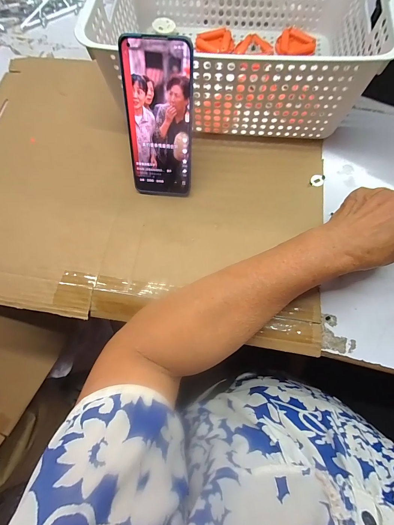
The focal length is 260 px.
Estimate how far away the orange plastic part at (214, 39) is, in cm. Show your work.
Edges: (195, 41), (233, 41)
True size parallel to the image plane ≈ 6.4 cm
Size in pixels = 233 − 195 = 38 px
Distance from the camera = focal length × true size / size in pixels = 260 × 6.4 / 38 = 43.8 cm
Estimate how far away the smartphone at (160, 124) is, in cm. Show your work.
Edges: (156, 34), (153, 193)
True size parallel to the image plane ≈ 18.9 cm
Size in pixels = √((156 − 153)² + (193 − 34)²) = 159 px
Distance from the camera = focal length × true size / size in pixels = 260 × 18.9 / 159 = 30.9 cm
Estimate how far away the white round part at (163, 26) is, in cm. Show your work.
Edges: (151, 25), (176, 25)
True size parallel to the image plane ≈ 4.1 cm
Size in pixels = 176 − 151 = 25 px
Distance from the camera = focal length × true size / size in pixels = 260 × 4.1 / 25 = 42.6 cm
